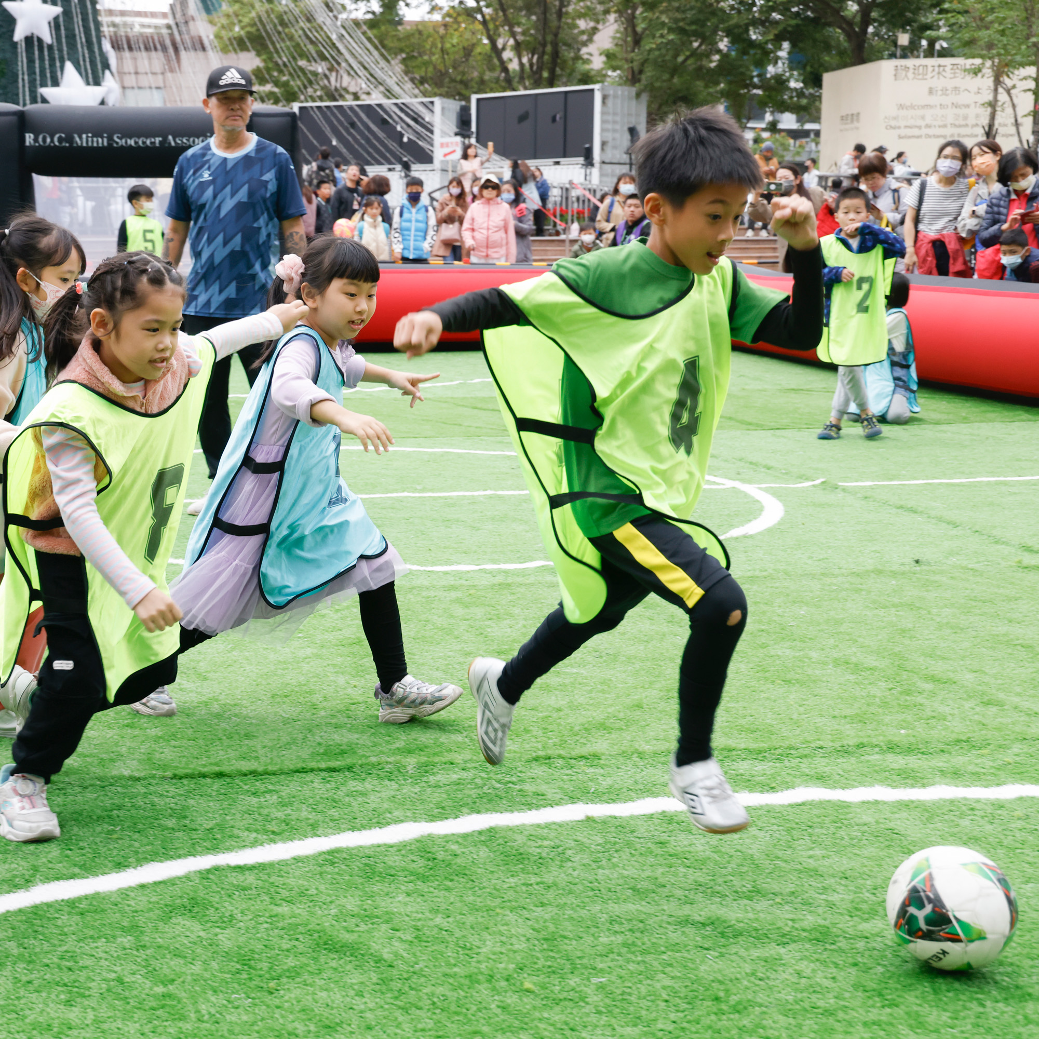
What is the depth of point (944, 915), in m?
2.893
